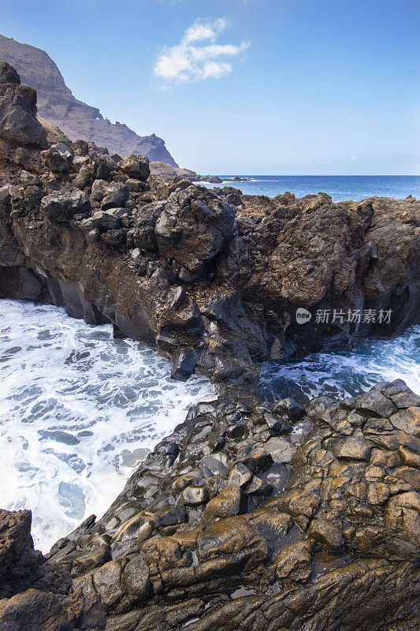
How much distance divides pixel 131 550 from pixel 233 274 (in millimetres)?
8058

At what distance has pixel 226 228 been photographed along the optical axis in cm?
1006

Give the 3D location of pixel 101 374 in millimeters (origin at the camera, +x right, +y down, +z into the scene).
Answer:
(-3629, 1959, 10219)

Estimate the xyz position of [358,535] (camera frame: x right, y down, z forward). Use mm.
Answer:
(1992, 2961, 4117)

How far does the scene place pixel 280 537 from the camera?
4230mm

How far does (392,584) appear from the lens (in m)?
3.76

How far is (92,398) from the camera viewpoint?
9.13 metres

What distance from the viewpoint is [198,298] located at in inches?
399

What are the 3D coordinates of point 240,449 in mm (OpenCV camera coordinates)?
(602, 2617, 6000)

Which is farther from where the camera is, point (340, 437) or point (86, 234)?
point (86, 234)

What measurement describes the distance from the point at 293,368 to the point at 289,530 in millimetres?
7160

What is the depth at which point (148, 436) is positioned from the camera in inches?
305

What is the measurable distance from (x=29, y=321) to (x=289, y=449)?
40.8ft

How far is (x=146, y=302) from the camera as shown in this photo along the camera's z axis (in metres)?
10.1

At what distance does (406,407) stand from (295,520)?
271cm

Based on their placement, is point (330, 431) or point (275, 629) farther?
point (330, 431)

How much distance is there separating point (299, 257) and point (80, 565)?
10116 millimetres

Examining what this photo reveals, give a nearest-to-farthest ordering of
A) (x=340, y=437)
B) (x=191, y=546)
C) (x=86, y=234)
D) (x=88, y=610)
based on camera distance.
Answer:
(x=88, y=610), (x=191, y=546), (x=340, y=437), (x=86, y=234)

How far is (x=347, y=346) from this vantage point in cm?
1272

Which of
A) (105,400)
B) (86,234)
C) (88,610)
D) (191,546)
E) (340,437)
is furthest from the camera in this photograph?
(86,234)

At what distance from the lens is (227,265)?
34.7 feet

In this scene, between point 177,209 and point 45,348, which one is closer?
point 177,209

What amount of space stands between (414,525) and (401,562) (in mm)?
492
